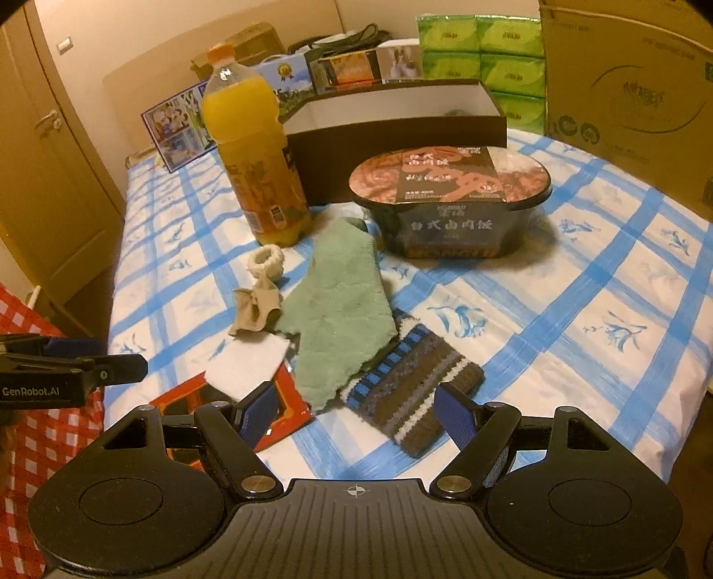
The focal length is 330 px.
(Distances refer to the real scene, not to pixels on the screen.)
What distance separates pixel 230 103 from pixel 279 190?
0.126 meters

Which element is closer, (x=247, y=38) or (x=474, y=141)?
(x=474, y=141)

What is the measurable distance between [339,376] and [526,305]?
186 millimetres

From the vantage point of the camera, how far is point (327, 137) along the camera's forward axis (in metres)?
0.390

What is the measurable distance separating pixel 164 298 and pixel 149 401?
0.172 meters

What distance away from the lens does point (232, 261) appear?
43.8 centimetres

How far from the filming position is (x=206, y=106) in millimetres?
302

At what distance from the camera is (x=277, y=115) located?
339 mm

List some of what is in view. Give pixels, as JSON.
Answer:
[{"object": "wooden door", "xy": [48, 177]}]

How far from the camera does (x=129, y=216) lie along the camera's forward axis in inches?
28.15

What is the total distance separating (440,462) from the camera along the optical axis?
0.713ft

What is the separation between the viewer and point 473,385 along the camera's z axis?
24.1cm

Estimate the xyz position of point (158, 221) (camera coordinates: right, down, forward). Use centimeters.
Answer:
(-42.4, -18.7, 61.3)

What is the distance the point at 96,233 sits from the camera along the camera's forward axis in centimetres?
148.0

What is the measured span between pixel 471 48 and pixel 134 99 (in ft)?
5.246

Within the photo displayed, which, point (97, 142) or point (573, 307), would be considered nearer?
point (573, 307)

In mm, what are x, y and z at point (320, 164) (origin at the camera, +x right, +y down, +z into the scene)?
(-48, -196, 425)

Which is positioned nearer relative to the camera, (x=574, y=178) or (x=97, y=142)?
(x=574, y=178)
